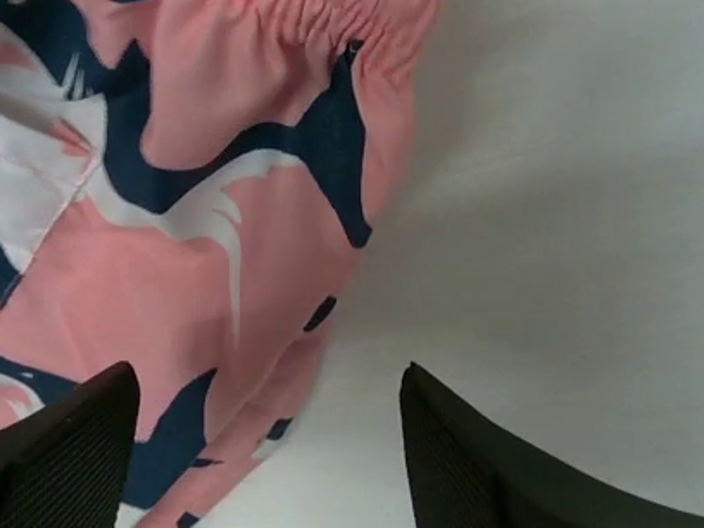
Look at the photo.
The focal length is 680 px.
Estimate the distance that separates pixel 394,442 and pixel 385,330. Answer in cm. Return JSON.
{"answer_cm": 4.3}
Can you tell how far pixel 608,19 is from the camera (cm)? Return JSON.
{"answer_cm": 15.4}
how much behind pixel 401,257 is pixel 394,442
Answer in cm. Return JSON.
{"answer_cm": 3.1}
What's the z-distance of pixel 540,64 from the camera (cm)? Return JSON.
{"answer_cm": 16.0}
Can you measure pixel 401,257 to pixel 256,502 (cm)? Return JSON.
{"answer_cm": 11.6}
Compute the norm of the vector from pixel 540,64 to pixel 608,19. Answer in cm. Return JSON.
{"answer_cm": 1.6}
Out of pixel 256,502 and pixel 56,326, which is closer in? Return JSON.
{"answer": "pixel 56,326"}
